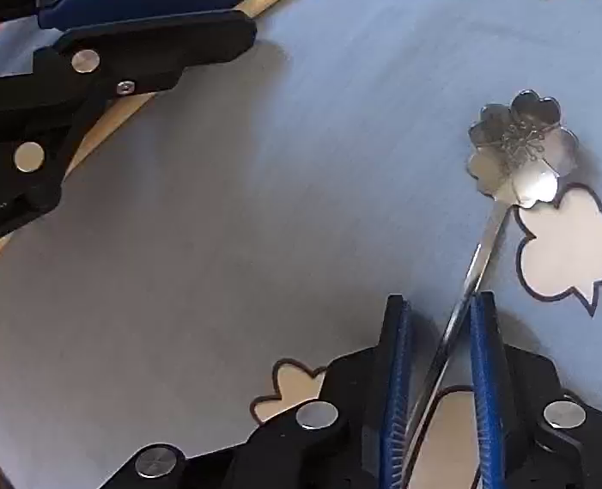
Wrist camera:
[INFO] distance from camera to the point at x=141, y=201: 14.8 centimeters
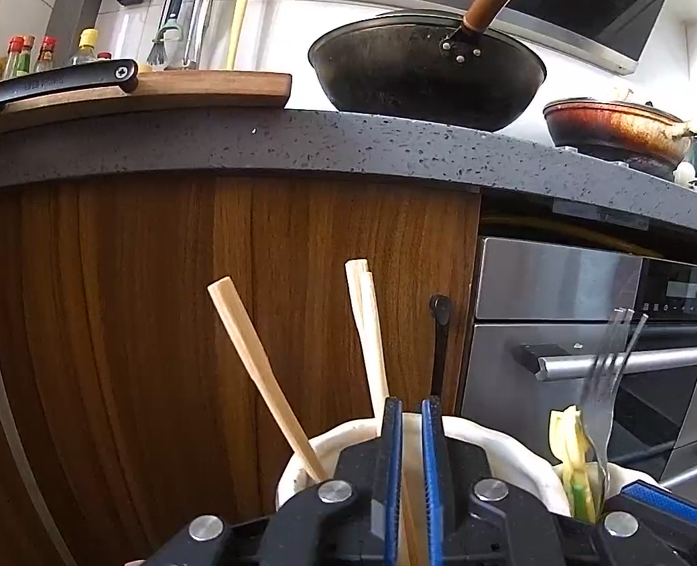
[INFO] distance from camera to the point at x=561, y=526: 6.2 centimeters
